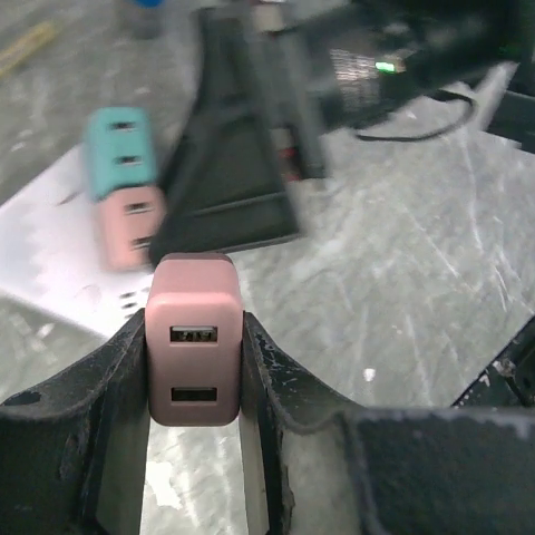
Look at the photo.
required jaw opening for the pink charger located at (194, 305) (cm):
2.5
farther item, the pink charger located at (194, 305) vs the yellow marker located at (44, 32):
yellow marker
